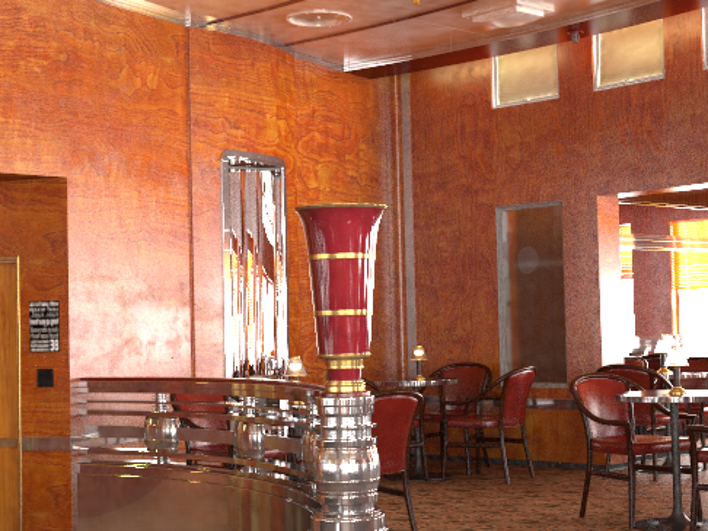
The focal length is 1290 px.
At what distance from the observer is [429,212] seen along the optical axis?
1075 cm

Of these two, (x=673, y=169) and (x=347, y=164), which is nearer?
(x=673, y=169)

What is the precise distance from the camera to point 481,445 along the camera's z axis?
9094mm

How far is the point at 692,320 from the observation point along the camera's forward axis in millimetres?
10660

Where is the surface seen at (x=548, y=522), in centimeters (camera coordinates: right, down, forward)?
(109, 144, 721)

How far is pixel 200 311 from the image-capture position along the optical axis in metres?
8.65

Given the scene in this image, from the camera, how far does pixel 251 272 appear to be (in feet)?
30.6

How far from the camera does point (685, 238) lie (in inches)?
418

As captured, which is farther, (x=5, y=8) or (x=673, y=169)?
(x=673, y=169)

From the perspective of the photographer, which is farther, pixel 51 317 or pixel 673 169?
pixel 673 169

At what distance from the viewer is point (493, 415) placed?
9.47 m

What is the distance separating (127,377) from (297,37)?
300cm

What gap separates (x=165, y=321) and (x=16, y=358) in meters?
0.98

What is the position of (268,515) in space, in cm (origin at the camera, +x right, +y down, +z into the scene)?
(-42, 123, 642)

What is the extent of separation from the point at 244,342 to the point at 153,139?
170 centimetres

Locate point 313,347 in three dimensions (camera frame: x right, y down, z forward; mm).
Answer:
(-299, 622, 9804)

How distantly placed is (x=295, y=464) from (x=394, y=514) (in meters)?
1.50

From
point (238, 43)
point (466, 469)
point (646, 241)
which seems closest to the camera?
point (238, 43)

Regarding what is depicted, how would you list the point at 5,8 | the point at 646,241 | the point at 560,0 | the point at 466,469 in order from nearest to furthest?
the point at 5,8 → the point at 560,0 → the point at 466,469 → the point at 646,241

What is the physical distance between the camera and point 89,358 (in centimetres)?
781

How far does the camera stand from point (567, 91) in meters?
9.82

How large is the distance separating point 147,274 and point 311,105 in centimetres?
230

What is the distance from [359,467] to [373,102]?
234 inches
